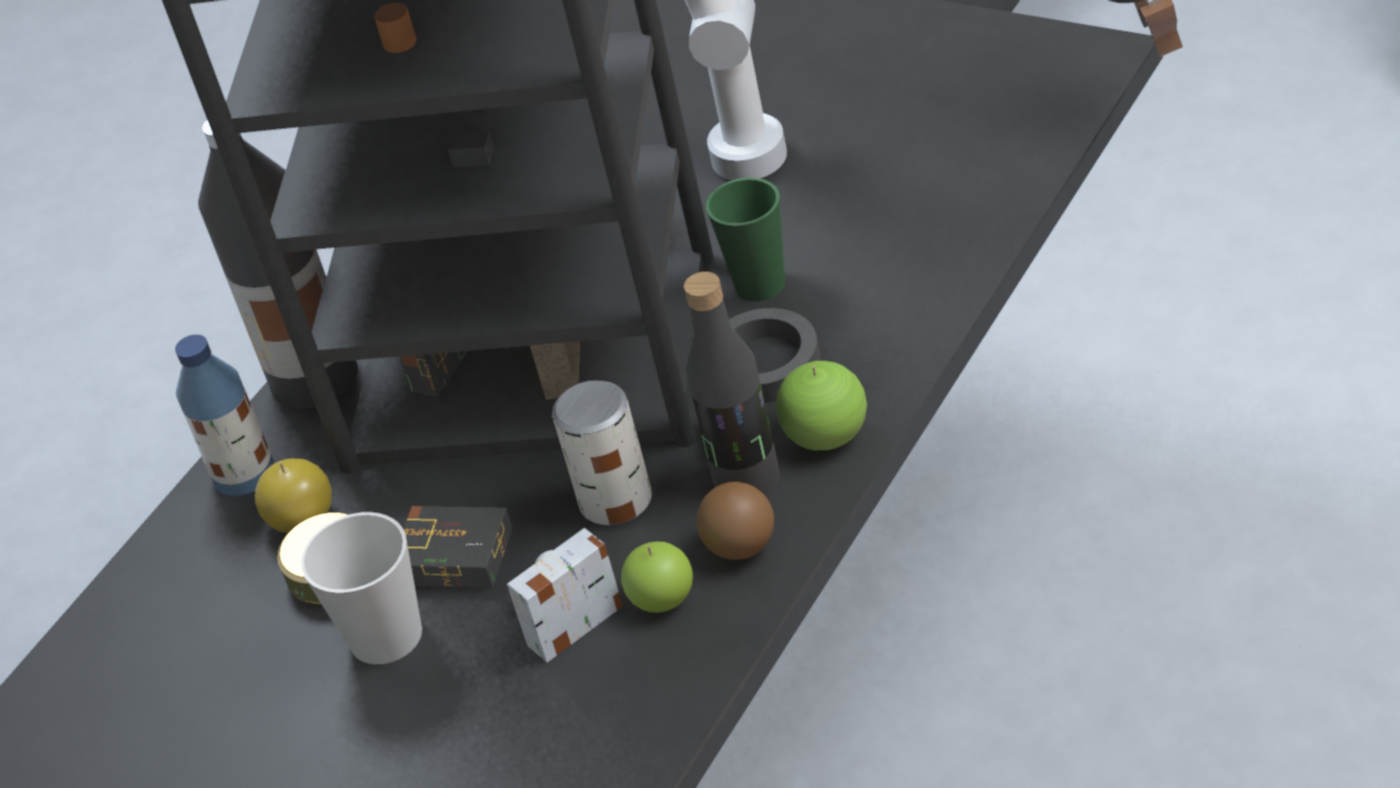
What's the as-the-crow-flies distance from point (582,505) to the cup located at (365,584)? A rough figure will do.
The actual distance between point (582,505) and the cup located at (365,584) is close to 20 cm.
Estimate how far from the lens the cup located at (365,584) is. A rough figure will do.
The estimated depth of the cup located at (365,584) from the camera is 225 cm.
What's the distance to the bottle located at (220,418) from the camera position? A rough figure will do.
The range from the camera to the bottle located at (220,418) is 235 cm.
